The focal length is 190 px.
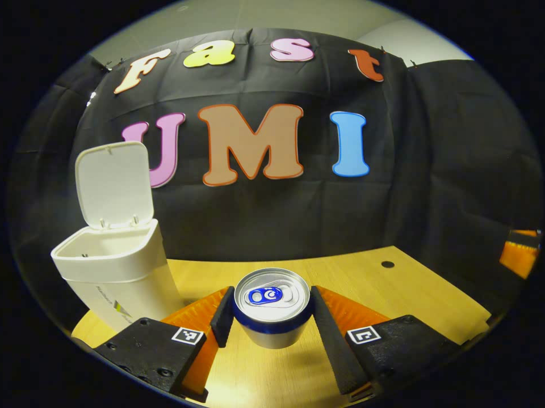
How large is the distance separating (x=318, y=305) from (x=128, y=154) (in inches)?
15.54

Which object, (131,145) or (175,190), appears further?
(175,190)

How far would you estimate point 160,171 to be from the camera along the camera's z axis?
52.6 cm

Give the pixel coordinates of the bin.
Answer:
(116, 272)

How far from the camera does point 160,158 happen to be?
0.517 meters

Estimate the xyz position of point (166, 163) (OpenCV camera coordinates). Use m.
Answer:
(-0.362, -0.157, 0.520)

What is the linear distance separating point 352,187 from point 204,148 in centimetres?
52.4

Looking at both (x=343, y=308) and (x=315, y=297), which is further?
(x=315, y=297)

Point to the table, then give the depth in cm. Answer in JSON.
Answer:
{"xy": [411, 294], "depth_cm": 33.7}

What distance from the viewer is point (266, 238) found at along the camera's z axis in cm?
63.2

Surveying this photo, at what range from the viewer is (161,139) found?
1.634 feet

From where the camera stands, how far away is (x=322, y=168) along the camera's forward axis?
0.572 metres

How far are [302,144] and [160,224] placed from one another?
1.976ft

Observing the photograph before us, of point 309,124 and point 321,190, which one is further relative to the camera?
point 321,190

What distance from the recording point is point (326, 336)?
7.5cm

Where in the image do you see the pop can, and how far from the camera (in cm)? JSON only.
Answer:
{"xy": [272, 306], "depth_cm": 10.9}

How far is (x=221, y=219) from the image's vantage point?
0.594 metres

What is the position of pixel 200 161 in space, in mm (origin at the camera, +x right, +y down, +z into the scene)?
(-233, -157, 530)

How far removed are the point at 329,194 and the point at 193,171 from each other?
1.525 ft

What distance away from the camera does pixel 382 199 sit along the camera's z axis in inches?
23.49
